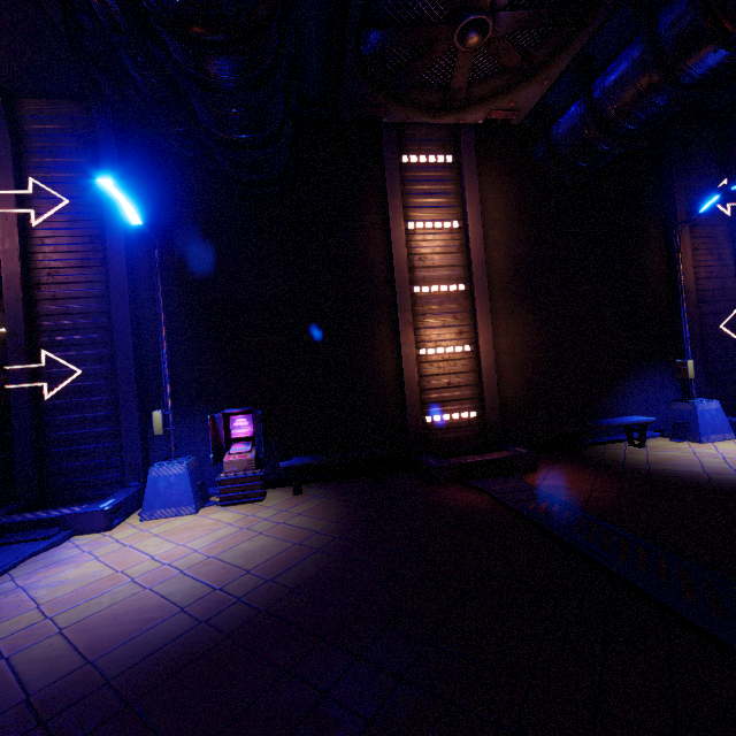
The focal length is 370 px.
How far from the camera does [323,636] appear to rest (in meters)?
3.56

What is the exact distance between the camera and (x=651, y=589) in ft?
12.2

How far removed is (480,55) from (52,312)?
10.7 meters

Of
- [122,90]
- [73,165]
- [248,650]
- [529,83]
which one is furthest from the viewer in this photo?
[73,165]

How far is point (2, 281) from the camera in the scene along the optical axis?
800 centimetres

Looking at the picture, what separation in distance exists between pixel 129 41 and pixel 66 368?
651cm

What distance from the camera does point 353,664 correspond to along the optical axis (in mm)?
3188

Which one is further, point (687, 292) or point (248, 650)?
point (687, 292)

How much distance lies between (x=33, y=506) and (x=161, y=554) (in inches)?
176

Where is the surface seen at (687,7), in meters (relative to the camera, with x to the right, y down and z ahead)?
(5.40, -6.10, 6.23)

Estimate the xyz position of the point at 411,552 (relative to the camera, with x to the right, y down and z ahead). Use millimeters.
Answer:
(592, 2533, 5051)

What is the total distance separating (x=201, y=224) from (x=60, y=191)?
10.1 ft

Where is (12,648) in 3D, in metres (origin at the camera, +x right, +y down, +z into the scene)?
(-3.67, 2.89, 3.80)

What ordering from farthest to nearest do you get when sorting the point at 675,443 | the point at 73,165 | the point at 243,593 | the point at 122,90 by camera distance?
the point at 675,443 → the point at 73,165 → the point at 122,90 → the point at 243,593

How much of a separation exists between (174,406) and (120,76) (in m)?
7.15

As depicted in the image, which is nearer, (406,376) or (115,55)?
(115,55)

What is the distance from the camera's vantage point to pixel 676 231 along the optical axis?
32.5 ft

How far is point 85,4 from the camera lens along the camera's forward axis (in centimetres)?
396

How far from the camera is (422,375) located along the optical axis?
9594 mm

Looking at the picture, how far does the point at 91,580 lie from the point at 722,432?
1363 cm

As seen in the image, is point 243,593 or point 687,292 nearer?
point 243,593

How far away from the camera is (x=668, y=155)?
1079 cm

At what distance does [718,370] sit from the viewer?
36.1 ft
